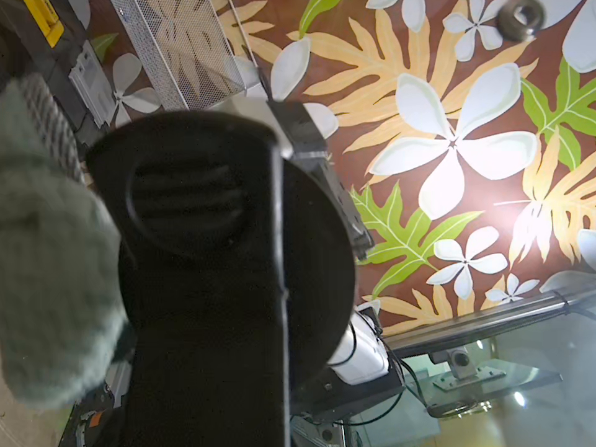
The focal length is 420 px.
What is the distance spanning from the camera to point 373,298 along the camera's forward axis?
35.38 inches

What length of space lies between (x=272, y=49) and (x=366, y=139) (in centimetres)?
21.8

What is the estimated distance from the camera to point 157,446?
7.1cm

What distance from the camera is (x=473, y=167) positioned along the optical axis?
2.664 feet

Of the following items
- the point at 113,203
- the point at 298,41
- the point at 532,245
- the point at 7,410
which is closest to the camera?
the point at 113,203

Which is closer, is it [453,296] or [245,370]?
[245,370]

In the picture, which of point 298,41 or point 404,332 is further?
point 404,332

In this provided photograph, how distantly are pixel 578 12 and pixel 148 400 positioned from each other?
858mm

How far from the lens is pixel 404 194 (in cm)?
81.4

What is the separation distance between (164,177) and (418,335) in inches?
36.33

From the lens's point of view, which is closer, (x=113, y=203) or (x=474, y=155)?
(x=113, y=203)

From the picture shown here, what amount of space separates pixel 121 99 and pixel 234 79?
0.200 meters

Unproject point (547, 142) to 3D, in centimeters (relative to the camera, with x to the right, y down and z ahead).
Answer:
(40.1, -13.0, 81.3)

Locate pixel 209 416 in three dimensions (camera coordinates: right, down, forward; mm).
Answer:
(-16, 32, 74)

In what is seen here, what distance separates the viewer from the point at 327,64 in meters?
0.699

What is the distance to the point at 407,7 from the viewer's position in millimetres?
686

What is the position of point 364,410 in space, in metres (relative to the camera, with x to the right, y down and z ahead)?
(0.069, 0.203, 0.529)

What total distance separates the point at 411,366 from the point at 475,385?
0.132 metres

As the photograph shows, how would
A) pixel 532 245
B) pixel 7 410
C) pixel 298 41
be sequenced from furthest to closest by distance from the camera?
pixel 532 245 > pixel 298 41 > pixel 7 410

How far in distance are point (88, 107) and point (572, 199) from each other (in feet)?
2.722

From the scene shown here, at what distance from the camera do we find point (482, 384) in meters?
0.968

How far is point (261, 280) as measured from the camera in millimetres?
83

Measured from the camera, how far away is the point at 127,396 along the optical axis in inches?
2.95
